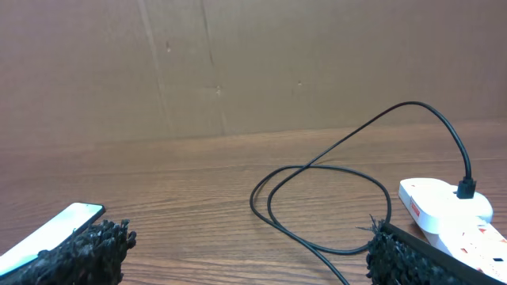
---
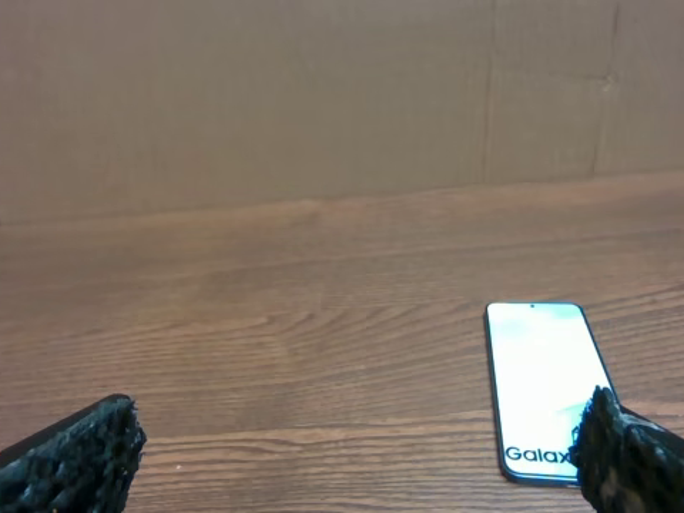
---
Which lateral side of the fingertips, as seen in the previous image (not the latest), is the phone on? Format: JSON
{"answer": "left"}
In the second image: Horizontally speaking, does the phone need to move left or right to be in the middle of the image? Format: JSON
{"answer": "left"}
